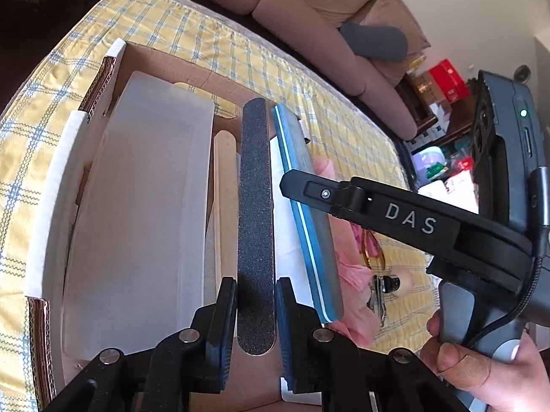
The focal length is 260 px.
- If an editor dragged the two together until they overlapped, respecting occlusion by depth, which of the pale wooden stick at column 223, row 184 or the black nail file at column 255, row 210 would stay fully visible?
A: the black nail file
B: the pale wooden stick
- A
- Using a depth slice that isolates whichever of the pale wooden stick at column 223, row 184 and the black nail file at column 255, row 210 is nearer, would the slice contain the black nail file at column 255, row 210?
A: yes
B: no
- A
